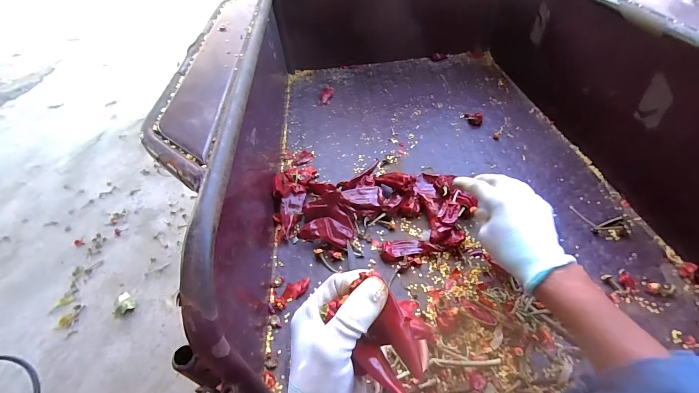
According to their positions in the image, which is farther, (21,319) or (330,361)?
(21,319)

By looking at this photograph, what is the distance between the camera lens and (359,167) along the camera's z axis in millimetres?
586

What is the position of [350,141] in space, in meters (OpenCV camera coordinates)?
(0.001, -0.110, 0.646)

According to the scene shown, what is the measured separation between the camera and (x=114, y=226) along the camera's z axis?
1.06 meters

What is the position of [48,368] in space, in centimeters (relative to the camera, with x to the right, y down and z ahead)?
(-72.6, 41.4, 77.9)

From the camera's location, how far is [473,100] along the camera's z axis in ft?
2.34

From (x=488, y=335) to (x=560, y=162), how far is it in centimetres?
35.0

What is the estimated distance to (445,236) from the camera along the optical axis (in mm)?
452

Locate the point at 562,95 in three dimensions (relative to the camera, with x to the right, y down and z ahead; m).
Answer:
(0.397, -0.189, 0.603)

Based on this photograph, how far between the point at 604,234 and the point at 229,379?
1.653 ft

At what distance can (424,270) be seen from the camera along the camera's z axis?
0.44 meters

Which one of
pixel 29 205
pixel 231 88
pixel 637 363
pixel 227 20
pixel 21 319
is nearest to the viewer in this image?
pixel 637 363

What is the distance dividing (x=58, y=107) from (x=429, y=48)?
173.1cm

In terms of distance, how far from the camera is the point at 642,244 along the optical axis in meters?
0.44

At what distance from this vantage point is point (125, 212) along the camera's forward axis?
110.1 centimetres

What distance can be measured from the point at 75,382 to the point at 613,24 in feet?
4.12

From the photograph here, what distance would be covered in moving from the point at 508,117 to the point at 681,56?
27.8cm

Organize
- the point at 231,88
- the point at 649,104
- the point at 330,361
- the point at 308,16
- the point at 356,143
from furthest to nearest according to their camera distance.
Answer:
the point at 308,16 → the point at 356,143 → the point at 649,104 → the point at 231,88 → the point at 330,361

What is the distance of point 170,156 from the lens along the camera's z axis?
0.921 feet

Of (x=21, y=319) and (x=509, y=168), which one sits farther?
(x=21, y=319)

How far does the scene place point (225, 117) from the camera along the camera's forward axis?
318 millimetres

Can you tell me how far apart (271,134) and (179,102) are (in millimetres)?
357

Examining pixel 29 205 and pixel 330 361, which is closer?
pixel 330 361
